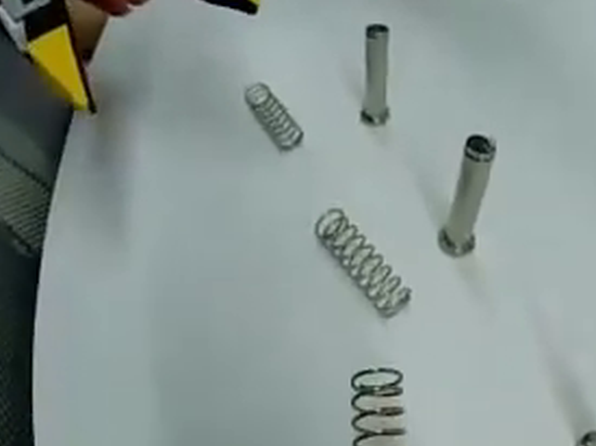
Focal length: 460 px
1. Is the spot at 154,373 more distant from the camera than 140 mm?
yes
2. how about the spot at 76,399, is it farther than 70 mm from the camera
yes
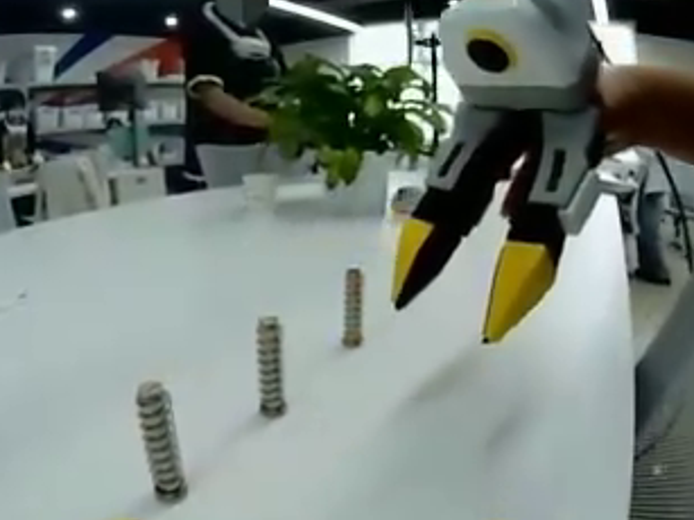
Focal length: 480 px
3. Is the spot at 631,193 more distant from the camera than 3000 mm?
yes
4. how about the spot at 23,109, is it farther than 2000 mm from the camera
yes
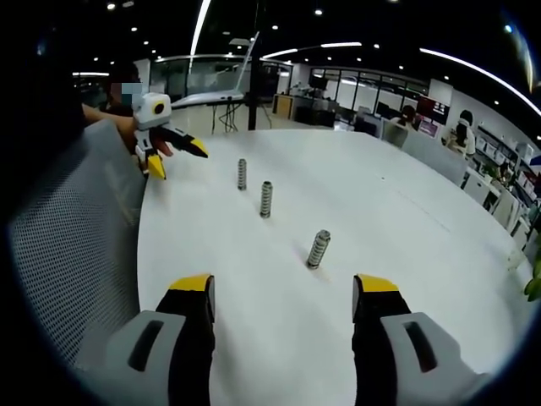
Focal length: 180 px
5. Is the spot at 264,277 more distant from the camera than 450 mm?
no
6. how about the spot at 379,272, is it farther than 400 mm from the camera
no
